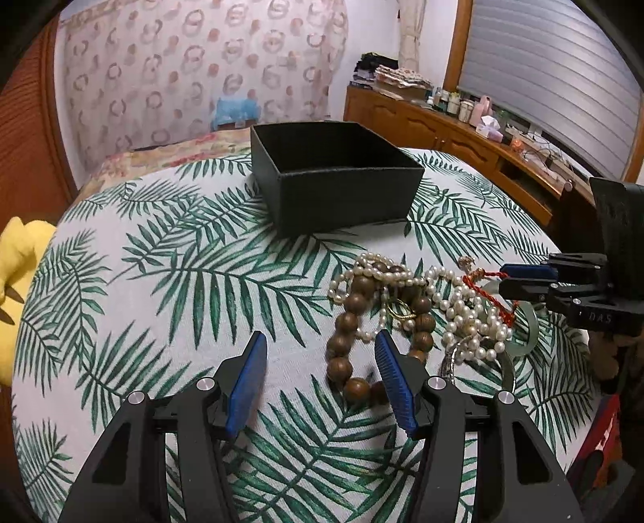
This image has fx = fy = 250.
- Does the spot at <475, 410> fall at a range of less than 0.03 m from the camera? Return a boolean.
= false
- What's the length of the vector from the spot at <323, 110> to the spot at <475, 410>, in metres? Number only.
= 2.297
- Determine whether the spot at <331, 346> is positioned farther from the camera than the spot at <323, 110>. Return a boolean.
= false
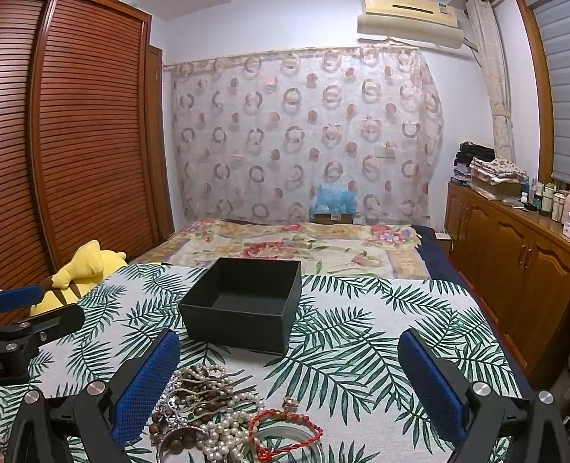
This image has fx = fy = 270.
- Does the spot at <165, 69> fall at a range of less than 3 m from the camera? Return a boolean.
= true
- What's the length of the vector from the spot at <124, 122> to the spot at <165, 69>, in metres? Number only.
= 1.380
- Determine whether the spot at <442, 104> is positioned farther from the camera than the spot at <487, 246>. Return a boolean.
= true
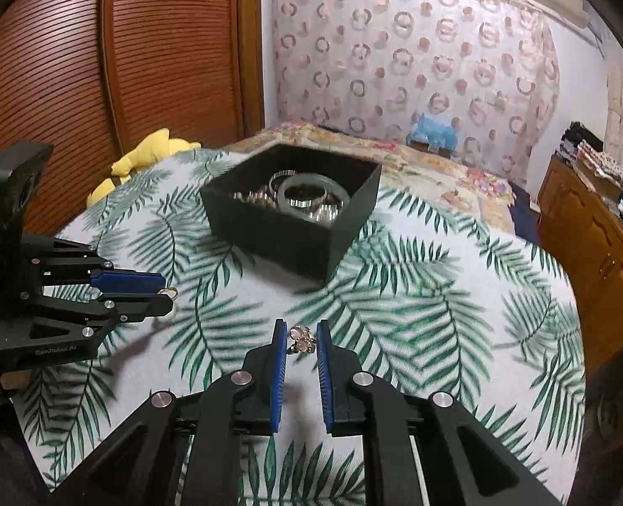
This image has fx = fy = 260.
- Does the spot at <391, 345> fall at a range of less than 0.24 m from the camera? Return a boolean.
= true
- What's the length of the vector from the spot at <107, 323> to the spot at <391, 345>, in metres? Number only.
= 0.182
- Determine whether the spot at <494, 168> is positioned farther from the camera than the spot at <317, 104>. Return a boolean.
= false
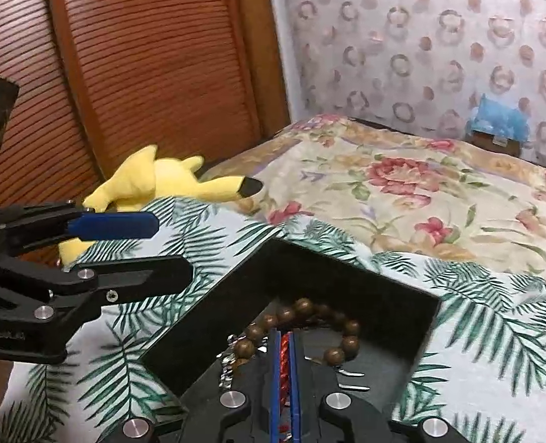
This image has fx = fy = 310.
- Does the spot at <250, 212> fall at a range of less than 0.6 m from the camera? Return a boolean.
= false
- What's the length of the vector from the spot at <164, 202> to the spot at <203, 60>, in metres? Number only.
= 0.861
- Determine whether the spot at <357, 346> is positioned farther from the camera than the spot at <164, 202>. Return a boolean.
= false
